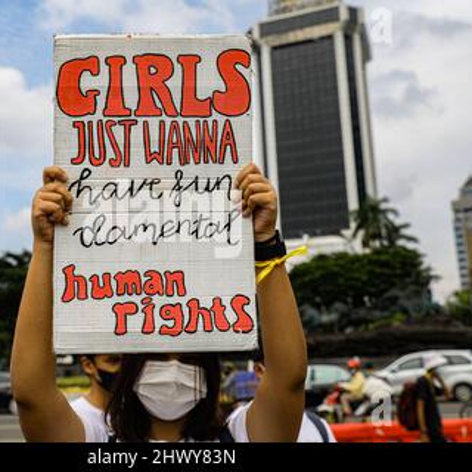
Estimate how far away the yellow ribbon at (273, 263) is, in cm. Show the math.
Edge pixels: (256, 277), (306, 246)
True size ≈ 15.7 cm
Apparent size = √((306 - 256)² + (277 - 246)²) = 59 px
Focal length ≈ 650 px
Distance = focal length · true size / apparent size = 650 · 15.7 / 59 = 173.0 cm
